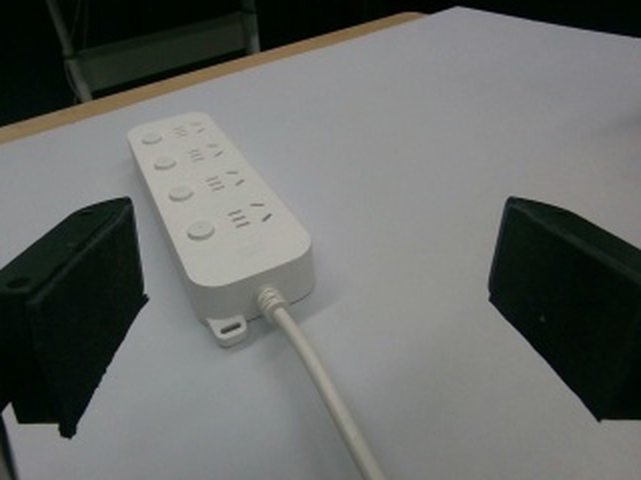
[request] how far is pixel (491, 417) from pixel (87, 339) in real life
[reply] About 16.7 centimetres.
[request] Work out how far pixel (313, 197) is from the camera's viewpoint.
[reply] 31.5 centimetres or so.
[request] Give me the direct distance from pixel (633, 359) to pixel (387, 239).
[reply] It's about 20.4 centimetres.
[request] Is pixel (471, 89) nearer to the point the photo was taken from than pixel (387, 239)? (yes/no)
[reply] no
